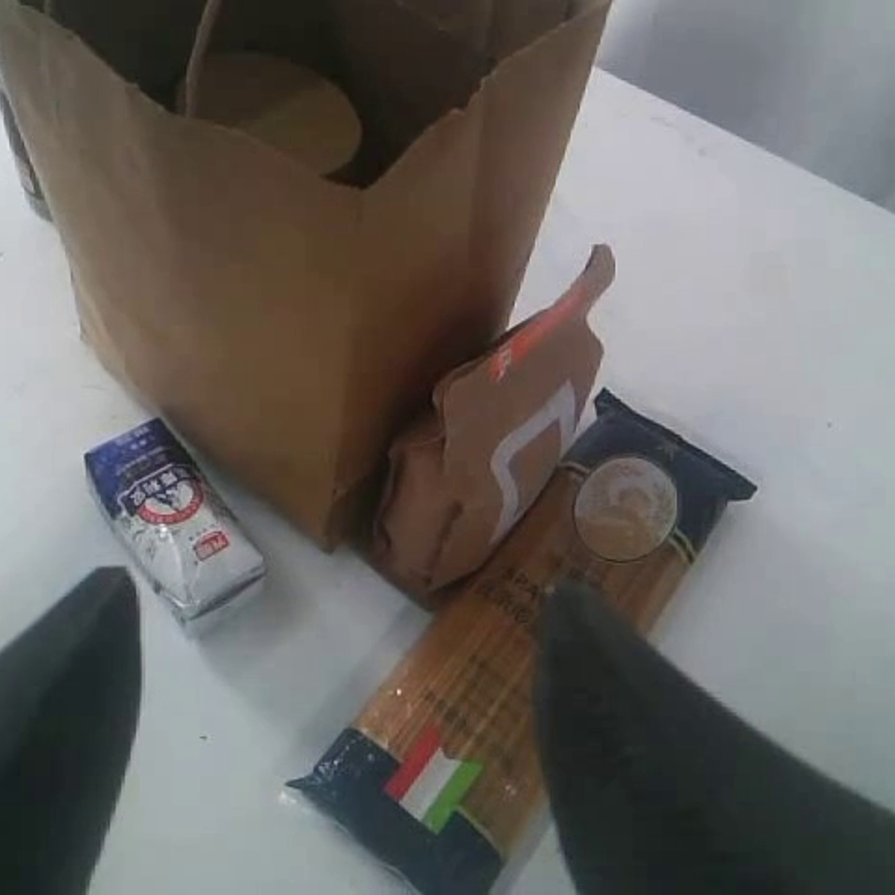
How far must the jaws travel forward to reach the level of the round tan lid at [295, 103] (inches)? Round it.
Along where the gripper points, the separation between its tips and the round tan lid at [295, 103] is 15 inches.

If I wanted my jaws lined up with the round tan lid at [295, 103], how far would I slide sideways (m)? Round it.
The left/right gap between the gripper fingers and the round tan lid at [295, 103] measures 0.02 metres to the left.

